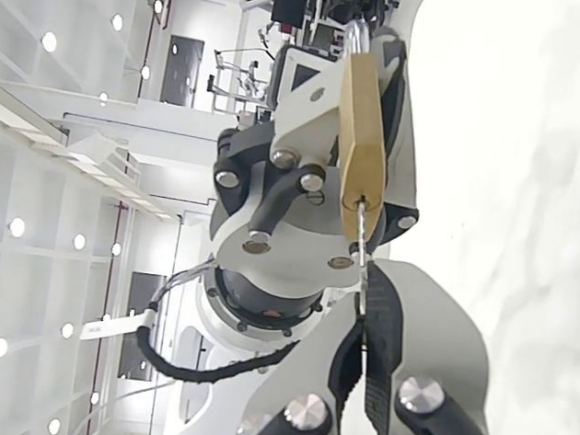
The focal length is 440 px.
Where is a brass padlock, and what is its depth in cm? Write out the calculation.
Location: (363, 140)
Opposite edges: (362, 49), (362, 246)
Size in the image = 246 − 49 = 197 px
Actual size ≈ 5.4 cm
Depth = focal length × actual size ÷ size in the image = 440 × 5.4 ÷ 197 = 12.1 cm
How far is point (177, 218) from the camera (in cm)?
636.8
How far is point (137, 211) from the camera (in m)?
6.319
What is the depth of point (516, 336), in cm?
29.7
